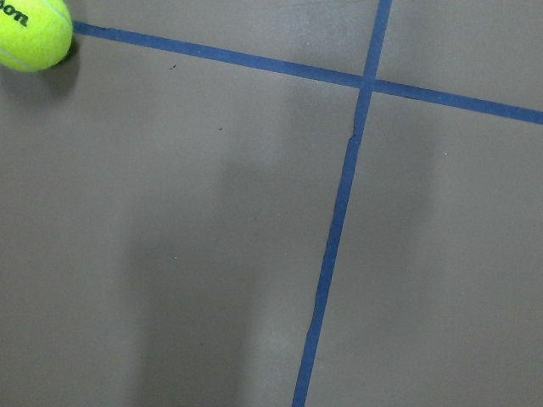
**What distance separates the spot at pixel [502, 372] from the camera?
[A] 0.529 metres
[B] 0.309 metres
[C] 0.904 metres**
B

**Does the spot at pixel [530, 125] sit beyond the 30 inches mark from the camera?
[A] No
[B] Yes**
A

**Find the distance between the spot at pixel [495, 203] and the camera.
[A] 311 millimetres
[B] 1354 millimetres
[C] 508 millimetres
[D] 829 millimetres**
A

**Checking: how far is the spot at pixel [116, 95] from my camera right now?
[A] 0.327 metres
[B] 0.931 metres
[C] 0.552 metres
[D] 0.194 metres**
A

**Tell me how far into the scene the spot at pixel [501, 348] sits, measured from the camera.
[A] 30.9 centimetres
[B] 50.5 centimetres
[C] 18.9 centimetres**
A

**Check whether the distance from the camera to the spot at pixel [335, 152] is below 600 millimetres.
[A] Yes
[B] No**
A

